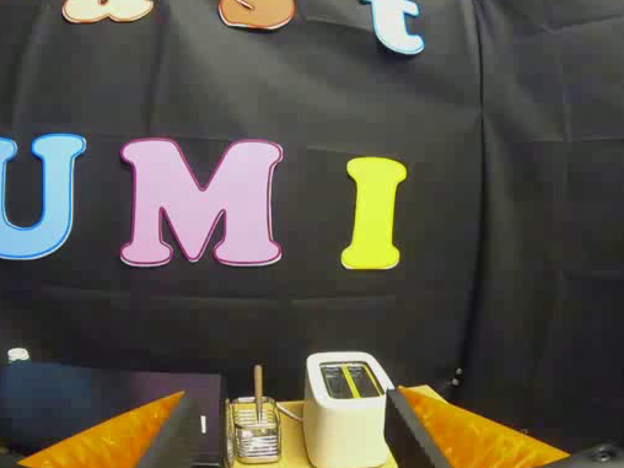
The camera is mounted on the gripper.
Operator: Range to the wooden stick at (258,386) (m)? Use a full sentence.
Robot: Measured from the camera, the wooden stick at (258,386) is 0.671 meters away.
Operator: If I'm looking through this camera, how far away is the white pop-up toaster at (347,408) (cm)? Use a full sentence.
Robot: The depth of the white pop-up toaster at (347,408) is 51.2 centimeters.
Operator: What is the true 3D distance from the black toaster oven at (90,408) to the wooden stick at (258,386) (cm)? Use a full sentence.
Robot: The real-world distance between the black toaster oven at (90,408) and the wooden stick at (258,386) is approximately 34.2 centimeters.
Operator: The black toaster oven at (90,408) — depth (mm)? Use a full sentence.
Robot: Along the camera's viewing axis, the black toaster oven at (90,408) is 382 millimeters out.
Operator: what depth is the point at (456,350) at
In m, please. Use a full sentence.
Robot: The point at (456,350) is at a depth of 1.115 meters.
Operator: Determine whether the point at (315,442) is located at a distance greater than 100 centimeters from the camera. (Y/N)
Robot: N.
